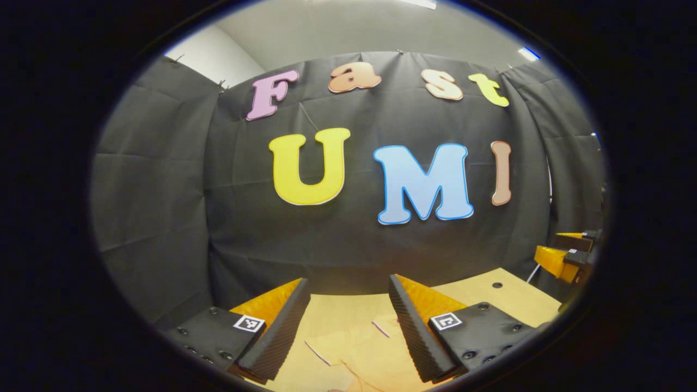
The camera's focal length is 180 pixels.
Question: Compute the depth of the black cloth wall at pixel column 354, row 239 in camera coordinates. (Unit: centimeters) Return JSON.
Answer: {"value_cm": 70.5}

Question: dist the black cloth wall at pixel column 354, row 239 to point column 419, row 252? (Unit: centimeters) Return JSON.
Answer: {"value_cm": 29.1}

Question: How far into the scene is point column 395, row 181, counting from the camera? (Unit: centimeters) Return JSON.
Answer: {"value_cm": 67.8}

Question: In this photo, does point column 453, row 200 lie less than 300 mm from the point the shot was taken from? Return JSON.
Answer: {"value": false}

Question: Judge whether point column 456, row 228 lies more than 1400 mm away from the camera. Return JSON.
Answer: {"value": false}

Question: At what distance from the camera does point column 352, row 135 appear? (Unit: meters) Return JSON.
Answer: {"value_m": 0.741}

